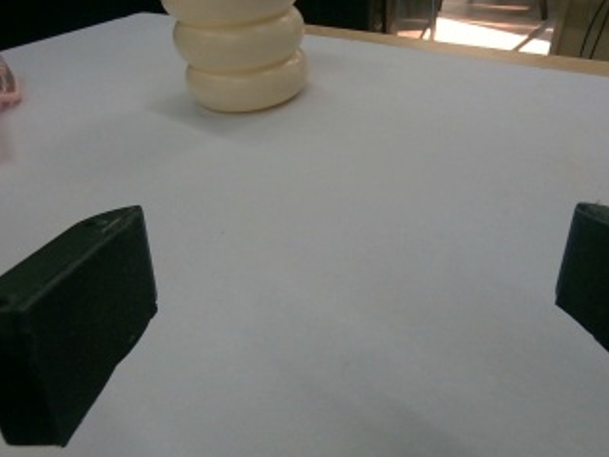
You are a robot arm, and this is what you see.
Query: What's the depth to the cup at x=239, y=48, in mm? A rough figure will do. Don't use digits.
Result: Three hundred one millimetres.
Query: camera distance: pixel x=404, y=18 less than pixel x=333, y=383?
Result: No.
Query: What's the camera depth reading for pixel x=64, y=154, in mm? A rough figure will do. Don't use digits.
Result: Three hundred fourteen millimetres.
